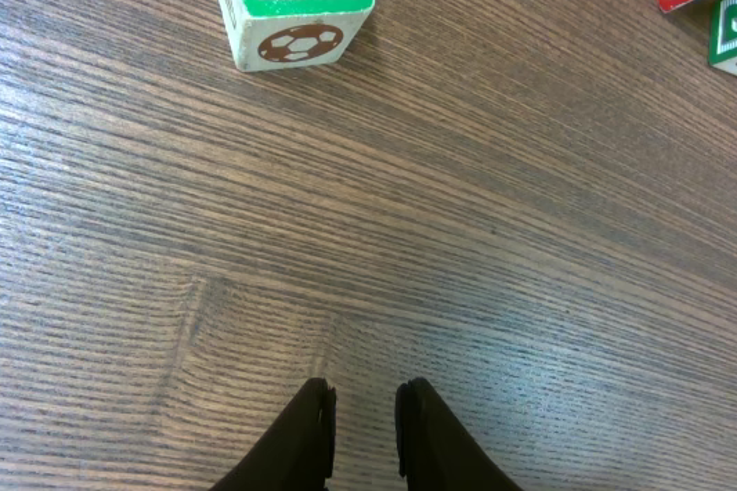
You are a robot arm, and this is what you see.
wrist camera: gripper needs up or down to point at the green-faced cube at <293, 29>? Up.
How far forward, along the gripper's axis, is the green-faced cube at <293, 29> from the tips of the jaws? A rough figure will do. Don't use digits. Forty-four millimetres.
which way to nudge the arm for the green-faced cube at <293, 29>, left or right Left.
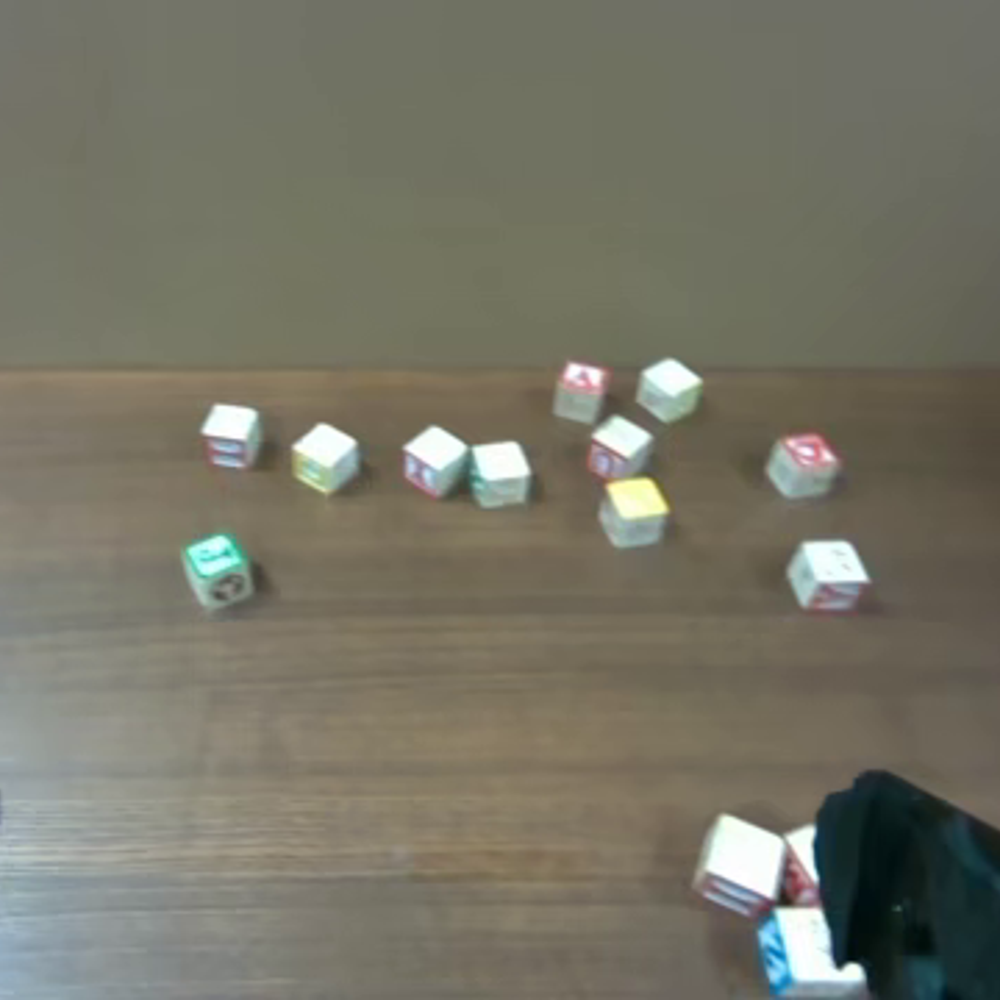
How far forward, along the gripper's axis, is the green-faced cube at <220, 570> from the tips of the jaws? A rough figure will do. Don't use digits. Three hundred seventy-seven millimetres.
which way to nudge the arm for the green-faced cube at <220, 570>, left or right Left.
